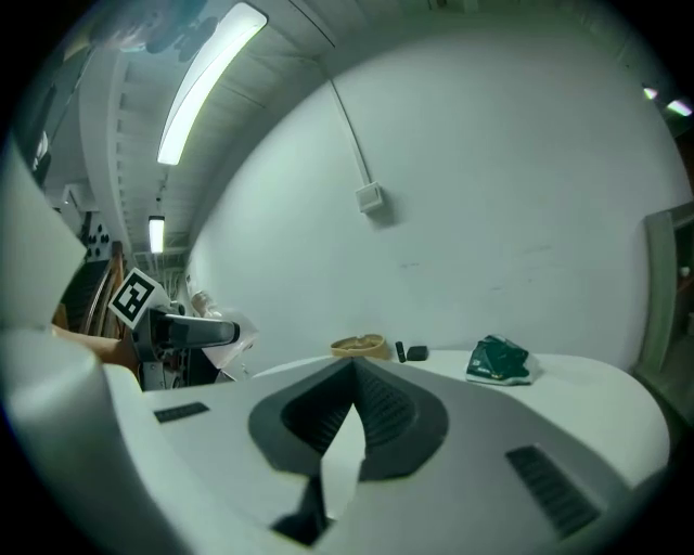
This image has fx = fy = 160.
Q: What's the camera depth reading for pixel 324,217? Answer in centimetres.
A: 68.0 centimeters
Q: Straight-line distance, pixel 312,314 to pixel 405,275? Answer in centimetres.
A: 48.1 centimeters
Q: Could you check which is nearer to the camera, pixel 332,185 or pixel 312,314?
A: Pixel 332,185
